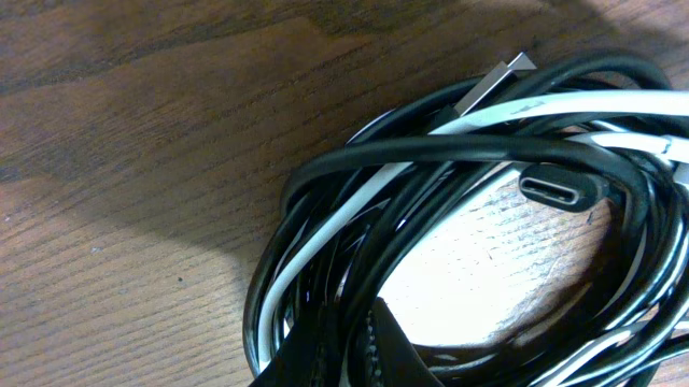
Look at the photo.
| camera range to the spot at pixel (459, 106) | 8 cm. |
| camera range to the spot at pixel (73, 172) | 9 cm. |
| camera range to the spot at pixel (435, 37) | 8 cm. |
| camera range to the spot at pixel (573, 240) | 11 cm. |
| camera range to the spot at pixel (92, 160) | 9 cm. |
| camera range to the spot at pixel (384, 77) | 9 cm. |
